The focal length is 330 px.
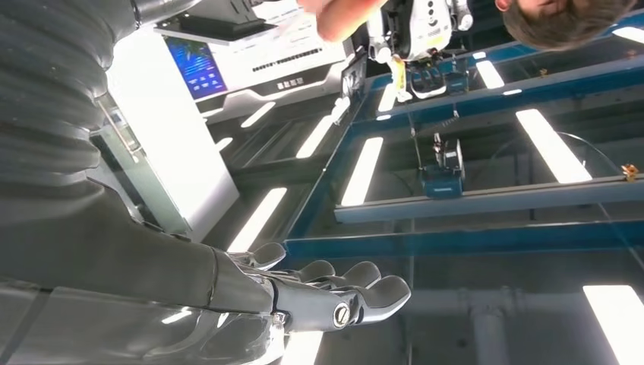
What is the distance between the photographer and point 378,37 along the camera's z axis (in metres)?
1.882

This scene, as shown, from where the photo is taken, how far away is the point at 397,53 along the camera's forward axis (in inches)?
75.08
